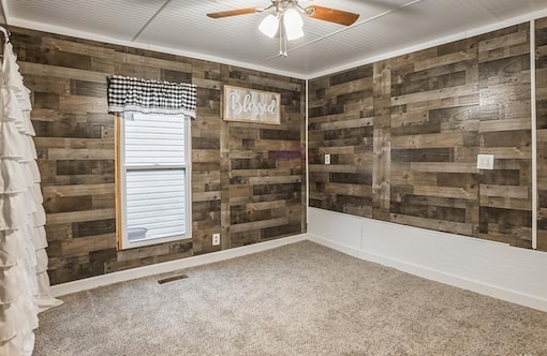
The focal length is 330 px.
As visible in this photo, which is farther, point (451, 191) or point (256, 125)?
point (256, 125)

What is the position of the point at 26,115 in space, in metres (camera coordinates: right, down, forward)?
(-1.90, -0.49, 2.60)

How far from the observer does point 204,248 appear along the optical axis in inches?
161

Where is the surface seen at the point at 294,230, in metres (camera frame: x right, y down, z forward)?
(0.32, 0.77, 4.91)

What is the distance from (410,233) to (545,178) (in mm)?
1404

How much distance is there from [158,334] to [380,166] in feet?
9.40

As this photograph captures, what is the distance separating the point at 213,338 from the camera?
8.04ft

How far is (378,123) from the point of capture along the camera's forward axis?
12.8ft

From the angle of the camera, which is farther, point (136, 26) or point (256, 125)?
point (256, 125)

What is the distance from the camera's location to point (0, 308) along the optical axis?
6.16 feet

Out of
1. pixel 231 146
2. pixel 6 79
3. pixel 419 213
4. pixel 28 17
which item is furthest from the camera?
pixel 231 146

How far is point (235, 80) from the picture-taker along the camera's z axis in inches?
166

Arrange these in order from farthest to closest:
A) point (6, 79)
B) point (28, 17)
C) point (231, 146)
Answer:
point (231, 146), point (28, 17), point (6, 79)

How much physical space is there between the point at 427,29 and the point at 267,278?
2992 millimetres

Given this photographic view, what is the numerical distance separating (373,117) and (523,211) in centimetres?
184

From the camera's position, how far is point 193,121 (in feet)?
12.9

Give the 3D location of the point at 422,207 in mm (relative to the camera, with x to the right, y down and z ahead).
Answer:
(1623, 318, 3513)

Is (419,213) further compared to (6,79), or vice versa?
(419,213)

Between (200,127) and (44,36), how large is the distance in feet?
5.49

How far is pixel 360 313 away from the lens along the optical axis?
2.75m

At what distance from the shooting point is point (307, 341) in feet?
7.81

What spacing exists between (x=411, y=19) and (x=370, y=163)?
174 centimetres

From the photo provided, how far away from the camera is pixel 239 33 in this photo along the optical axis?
323cm
